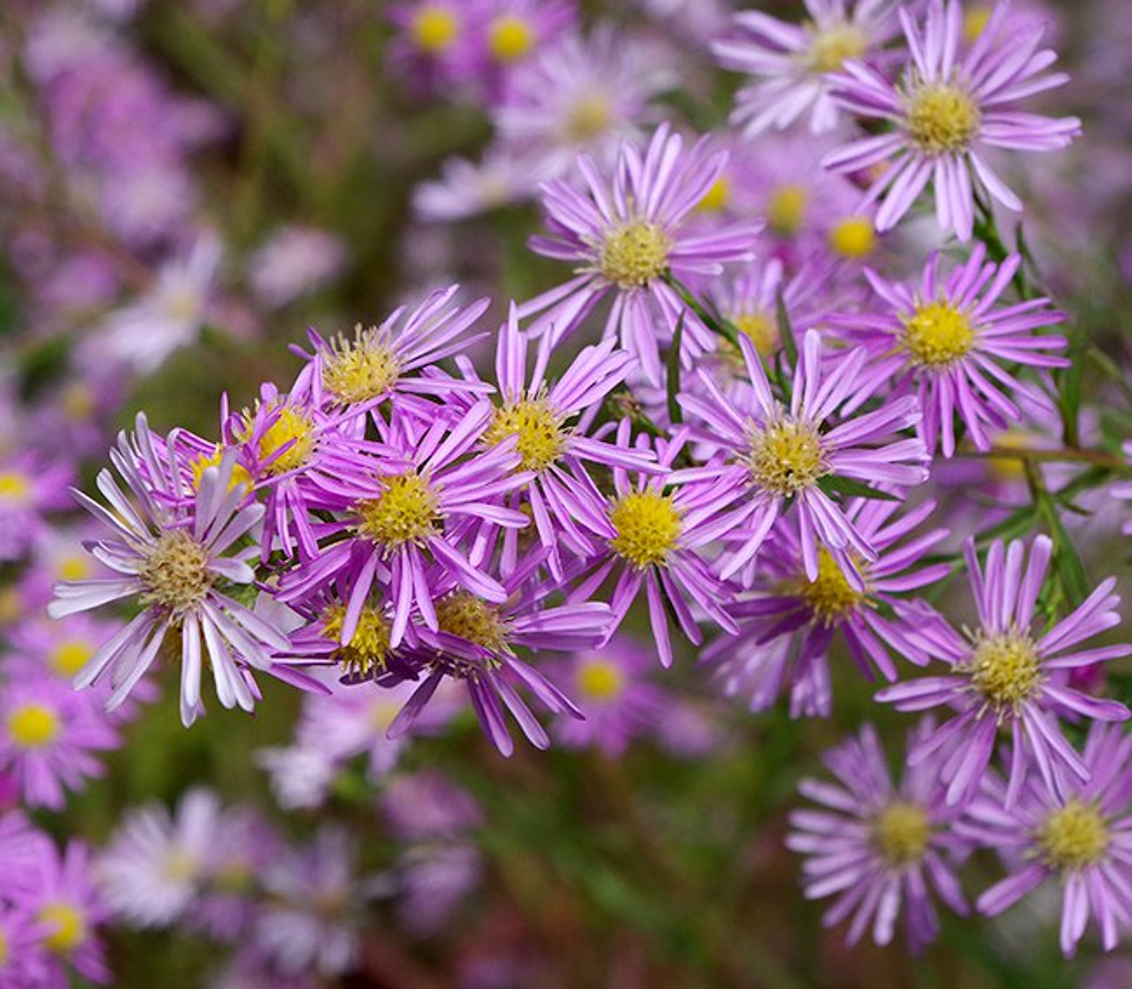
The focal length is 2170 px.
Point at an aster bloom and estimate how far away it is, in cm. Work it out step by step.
Position in the image: (175, 578)
Opposite edges: (140, 415), (199, 711)
Size in the image = √((199 - 140)² + (711 - 415)²) = 302 px
True size ≈ 2.8 cm
Distance from the camera = focal length × true size / size in the image = 2170 × 2.8 / 302 = 20.1 cm
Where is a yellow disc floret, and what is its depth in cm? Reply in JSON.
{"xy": [399, 511], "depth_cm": 19.6}
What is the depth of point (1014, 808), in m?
0.227
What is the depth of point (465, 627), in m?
0.200
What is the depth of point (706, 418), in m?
0.209
